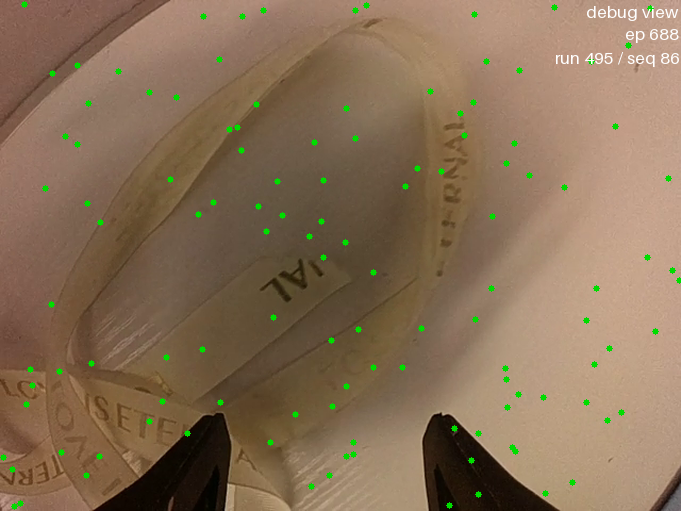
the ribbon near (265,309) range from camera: 11.7 cm
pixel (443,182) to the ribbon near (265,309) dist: 8.0 cm
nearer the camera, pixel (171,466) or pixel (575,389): Pixel (171,466)
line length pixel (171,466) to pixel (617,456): 26.9 cm
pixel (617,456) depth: 16.4 cm
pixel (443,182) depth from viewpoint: 13.2 cm
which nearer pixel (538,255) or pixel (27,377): Pixel (27,377)
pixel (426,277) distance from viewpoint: 13.1 cm
